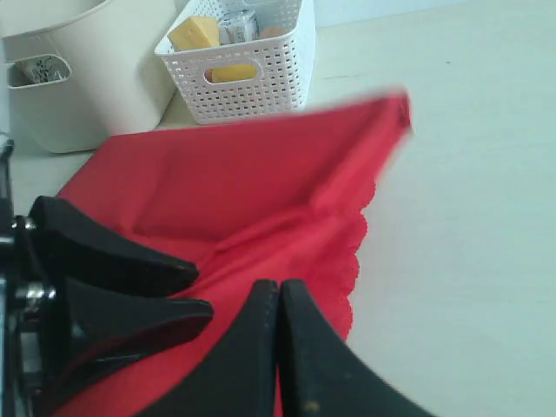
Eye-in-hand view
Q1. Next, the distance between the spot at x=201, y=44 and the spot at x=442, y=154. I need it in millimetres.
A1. 265mm

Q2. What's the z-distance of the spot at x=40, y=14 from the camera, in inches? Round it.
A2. 22in

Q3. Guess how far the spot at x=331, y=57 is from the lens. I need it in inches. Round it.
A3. 21in

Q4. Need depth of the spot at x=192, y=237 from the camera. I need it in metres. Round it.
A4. 0.33m

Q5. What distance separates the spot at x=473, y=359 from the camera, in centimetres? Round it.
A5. 24cm

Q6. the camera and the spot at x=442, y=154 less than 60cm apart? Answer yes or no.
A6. Yes

